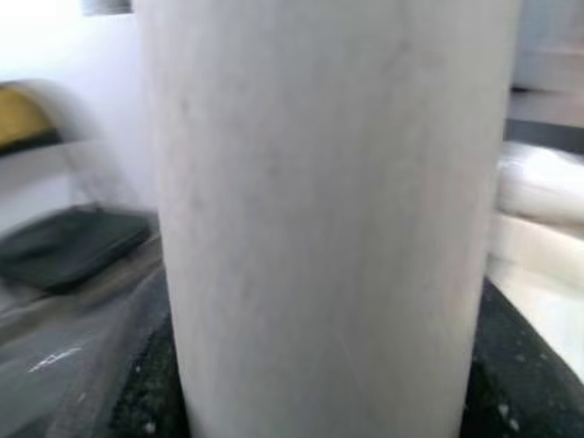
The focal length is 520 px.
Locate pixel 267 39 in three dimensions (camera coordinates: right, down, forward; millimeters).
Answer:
(-2, -17, 48)

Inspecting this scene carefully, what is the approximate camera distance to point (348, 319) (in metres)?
0.05

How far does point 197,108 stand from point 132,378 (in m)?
0.03

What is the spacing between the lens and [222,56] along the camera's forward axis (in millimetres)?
49

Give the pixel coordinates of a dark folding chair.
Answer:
[43, 240]

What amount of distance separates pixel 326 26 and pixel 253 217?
0.064ft

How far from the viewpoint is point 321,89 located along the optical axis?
4.9 cm

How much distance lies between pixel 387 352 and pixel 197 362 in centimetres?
2.1

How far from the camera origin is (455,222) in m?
0.06

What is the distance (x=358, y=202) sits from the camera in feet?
0.17

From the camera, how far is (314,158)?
5.1 cm

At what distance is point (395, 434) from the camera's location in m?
0.06

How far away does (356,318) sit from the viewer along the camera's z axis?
0.173 ft

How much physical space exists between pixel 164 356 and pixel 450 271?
35 millimetres

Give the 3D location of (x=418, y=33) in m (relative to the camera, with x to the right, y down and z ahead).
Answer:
(0.012, -0.018, 0.050)
